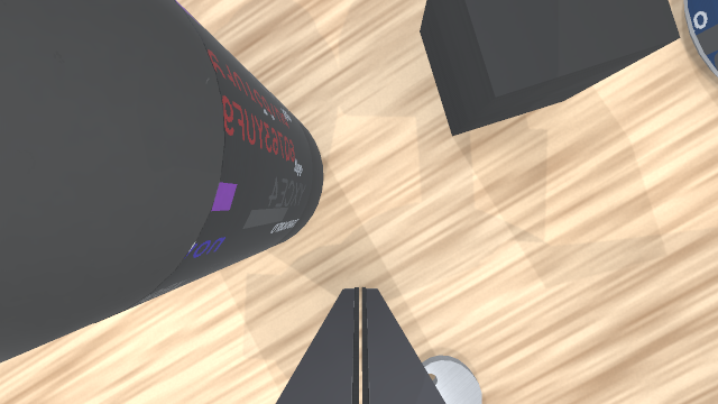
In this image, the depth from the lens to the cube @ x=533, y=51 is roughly 5.4 centimeters.
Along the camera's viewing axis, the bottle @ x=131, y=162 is 2.3 centimeters out.
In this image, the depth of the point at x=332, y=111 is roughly 9.1 centimeters.
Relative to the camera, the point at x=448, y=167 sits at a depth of 8.9 centimeters.
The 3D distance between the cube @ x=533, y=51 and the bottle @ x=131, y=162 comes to 6.5 centimeters.
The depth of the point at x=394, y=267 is 9.0 centimeters.
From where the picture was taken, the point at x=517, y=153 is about 8.7 centimeters away.
